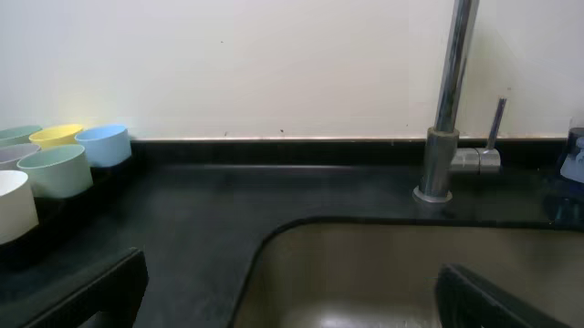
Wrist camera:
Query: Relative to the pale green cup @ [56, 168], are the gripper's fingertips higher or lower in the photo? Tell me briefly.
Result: The gripper's fingertips are lower in the photo.
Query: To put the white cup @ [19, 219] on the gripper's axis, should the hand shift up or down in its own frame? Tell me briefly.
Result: Shift down.
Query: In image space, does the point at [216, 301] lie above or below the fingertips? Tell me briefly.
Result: In the picture, the point at [216, 301] is below the fingertips.
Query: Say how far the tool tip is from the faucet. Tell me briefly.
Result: It measures 34.7 cm.
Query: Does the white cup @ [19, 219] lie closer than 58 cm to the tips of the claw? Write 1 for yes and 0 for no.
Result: 1
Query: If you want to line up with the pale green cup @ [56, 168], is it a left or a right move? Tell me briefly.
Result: For the pale green cup @ [56, 168], it's left.
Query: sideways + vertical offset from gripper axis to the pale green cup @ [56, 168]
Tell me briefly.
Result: Go 30.7 cm left and 10.8 cm down.
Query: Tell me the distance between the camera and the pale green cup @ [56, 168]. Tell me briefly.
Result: That's 38.1 cm.
